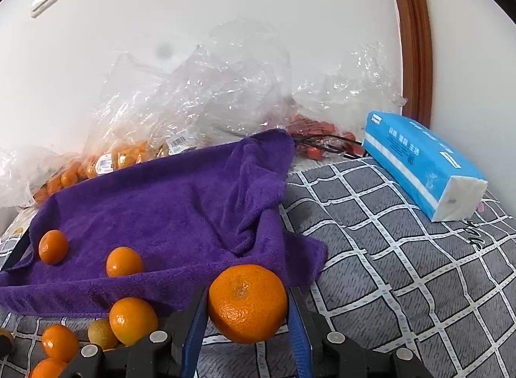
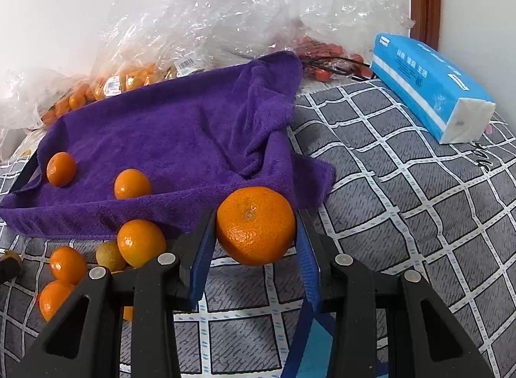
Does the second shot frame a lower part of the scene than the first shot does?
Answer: Yes
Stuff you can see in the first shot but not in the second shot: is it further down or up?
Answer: Up
